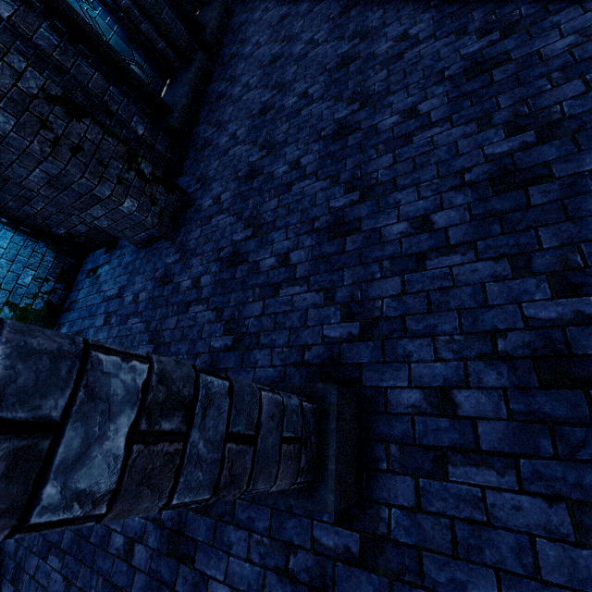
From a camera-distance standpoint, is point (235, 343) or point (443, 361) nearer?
point (443, 361)

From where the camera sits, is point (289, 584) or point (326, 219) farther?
point (326, 219)

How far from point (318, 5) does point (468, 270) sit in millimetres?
6410

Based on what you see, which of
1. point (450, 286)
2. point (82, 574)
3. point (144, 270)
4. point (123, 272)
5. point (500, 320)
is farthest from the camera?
point (123, 272)

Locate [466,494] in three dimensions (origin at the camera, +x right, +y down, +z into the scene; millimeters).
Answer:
(1021, 1187, 1771)

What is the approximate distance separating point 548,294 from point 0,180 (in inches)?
296

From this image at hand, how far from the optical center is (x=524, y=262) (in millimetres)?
2090

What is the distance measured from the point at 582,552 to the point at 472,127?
123 inches

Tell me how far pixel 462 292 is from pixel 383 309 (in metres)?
0.61

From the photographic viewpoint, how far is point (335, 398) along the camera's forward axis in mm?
1924

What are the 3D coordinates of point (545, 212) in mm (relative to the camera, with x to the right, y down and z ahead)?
(1808, -607, 2146)

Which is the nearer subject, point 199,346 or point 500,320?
point 500,320

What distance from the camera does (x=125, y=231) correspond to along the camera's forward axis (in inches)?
202

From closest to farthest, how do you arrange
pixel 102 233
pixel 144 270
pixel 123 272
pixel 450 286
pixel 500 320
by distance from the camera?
1. pixel 500 320
2. pixel 450 286
3. pixel 144 270
4. pixel 123 272
5. pixel 102 233

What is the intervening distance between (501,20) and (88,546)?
23.5 ft

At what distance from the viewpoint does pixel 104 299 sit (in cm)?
566

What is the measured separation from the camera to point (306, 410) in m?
1.80

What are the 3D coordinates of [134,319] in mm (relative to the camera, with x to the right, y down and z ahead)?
(-2560, 374, 4695)

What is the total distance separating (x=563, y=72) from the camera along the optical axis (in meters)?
2.49

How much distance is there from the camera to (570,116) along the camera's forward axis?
2.32 m

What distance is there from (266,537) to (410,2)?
6444mm

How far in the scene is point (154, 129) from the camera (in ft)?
18.5

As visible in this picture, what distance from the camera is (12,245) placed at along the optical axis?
236 inches
